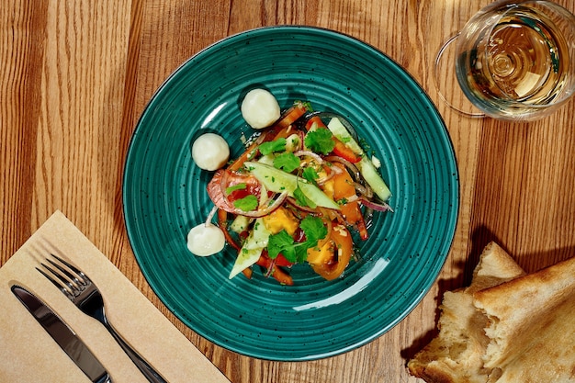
<question>Does the teal ceramic plate have a width larger than 6 inches? (yes/no)</question>
<answer>yes</answer>
<question>Does the vegetable salad have a width larger than 3 inches? (yes/no)</question>
<answer>yes</answer>
<question>Does the white cheese ball near x=260, y=108 have a width larger than 3 inches? (yes/no)</question>
<answer>no</answer>
<question>For my lab report, what is the width of the cucumber slice near x=288, y=184?</question>
<answer>Maybe 0.6 inches.</answer>
<question>Length of the cucumber slice near x=288, y=184 (longest side)?</question>
<answer>Approximately 3.1 inches.</answer>
<question>how far away is the teal ceramic plate near x=189, y=205 from the white cheese ball near x=260, y=108</question>
<answer>I get 3.9 inches.</answer>
